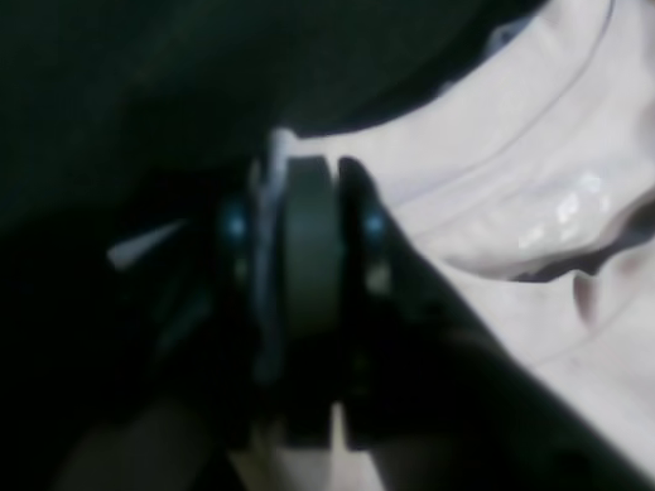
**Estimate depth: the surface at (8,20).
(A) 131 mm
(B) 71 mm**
A

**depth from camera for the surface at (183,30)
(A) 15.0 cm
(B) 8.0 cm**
A

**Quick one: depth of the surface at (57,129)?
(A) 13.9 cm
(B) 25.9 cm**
A

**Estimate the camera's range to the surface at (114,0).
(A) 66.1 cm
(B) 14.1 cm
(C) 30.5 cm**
B

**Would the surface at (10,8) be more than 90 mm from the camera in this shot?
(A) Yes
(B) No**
A

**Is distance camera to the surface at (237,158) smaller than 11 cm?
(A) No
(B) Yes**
A

